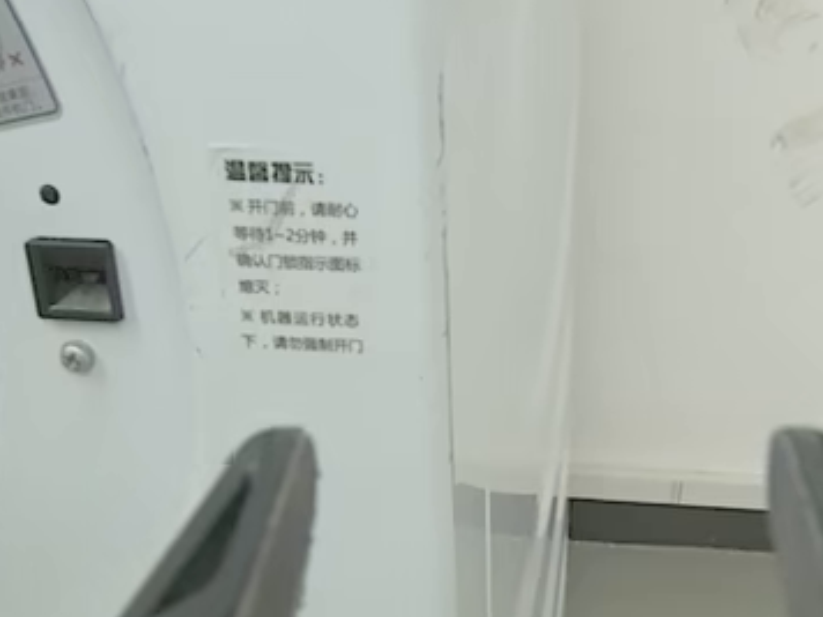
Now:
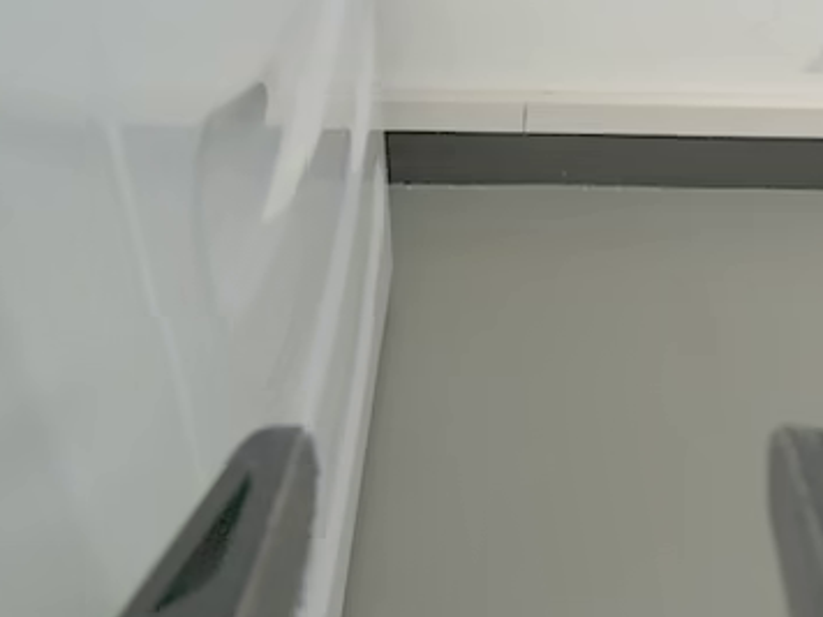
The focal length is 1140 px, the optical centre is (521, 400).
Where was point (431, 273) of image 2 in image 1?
out of view
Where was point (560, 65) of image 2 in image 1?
[715, 451]
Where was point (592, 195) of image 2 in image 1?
[739, 557]
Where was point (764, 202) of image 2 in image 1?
out of view
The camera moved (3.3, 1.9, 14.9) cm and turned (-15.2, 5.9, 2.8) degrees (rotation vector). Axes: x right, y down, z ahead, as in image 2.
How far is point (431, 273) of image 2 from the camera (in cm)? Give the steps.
In image 1: out of view, so can't triangulate
Depth ≈ 78.6 cm
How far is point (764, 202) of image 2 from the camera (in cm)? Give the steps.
In image 1: out of view, so can't triangulate
Depth ≈ 84.4 cm
